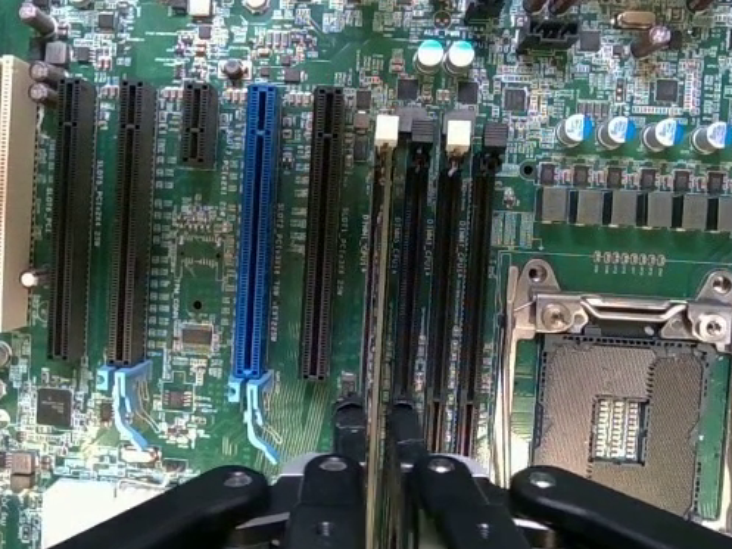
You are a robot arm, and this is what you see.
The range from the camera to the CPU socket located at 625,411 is 0.185 m.
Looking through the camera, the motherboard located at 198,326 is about 0.186 m away.
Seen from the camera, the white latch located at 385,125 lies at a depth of 0.164 m.
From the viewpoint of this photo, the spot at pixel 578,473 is 0.185 m away.
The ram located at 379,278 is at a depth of 0.181 m.
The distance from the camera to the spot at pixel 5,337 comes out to 0.186 m.
